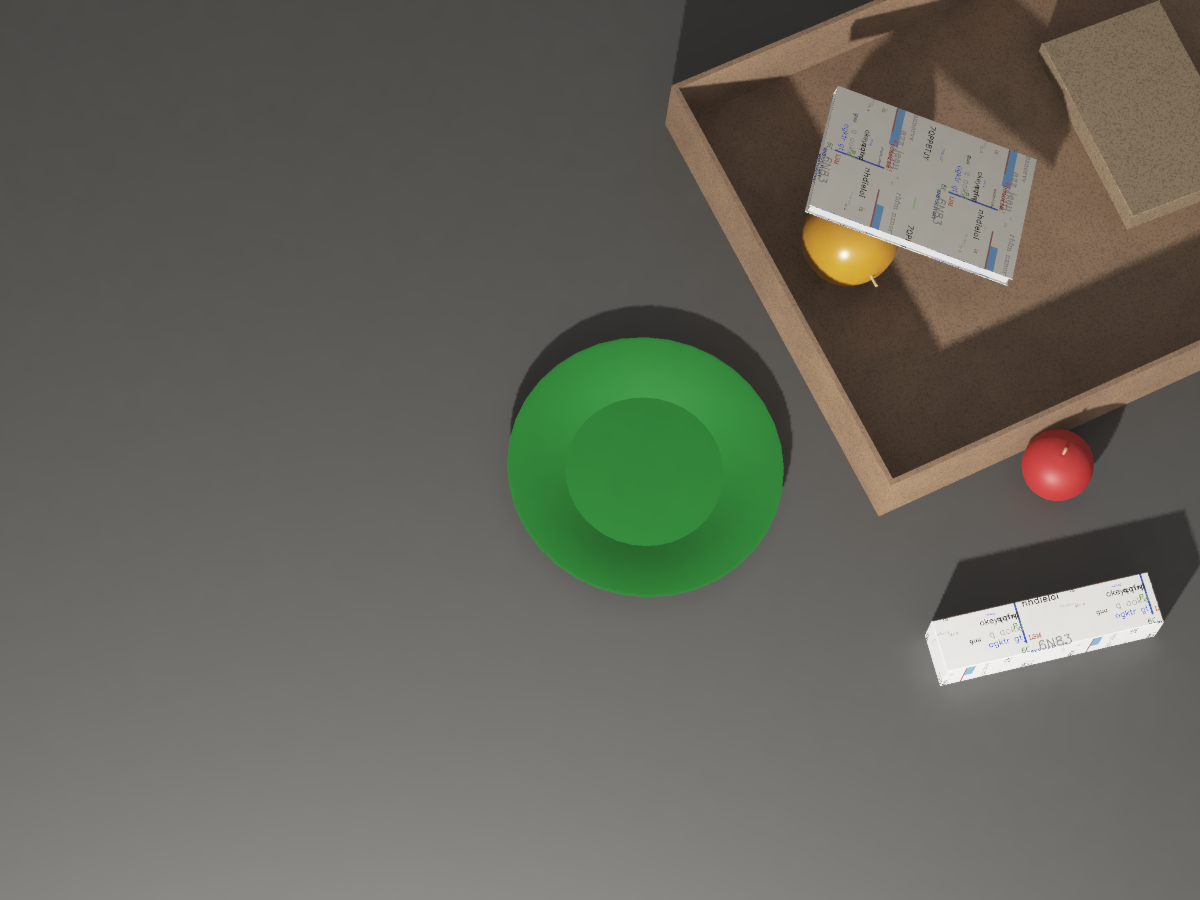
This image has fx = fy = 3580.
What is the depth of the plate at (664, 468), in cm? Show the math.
Physical size ≈ 23.0 cm
Edges: (508, 453), (782, 480)
Size in pixels = √((782 − 508)² + (480 − 453)²) = 275 px
Distance from the camera = focal length × physical size / size in pixels = 3580 × 23.0 / 275 = 299.4 cm
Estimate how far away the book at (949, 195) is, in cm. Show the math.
Physical size ≈ 18.5 cm
Edges: (820, 148), (1023, 222)
Size in pixels = √((1023 − 820)² + (222 − 148)²) = 216 px
Distance from the camera = focal length × physical size / size in pixels = 3580 × 18.5 / 216 = 306.6 cm
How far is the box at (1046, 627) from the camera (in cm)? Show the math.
Physical size ≈ 19.3 cm
Edges: (931, 654), (1157, 602)
Size in pixels = √((1157 − 931)² + (654 − 602)²) = 232 px
Distance from the camera = focal length × physical size / size in pixels = 3580 × 19.3 / 232 = 297.8 cm
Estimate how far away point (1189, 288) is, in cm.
308.2
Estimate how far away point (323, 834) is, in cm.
287.1
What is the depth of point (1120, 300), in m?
3.07
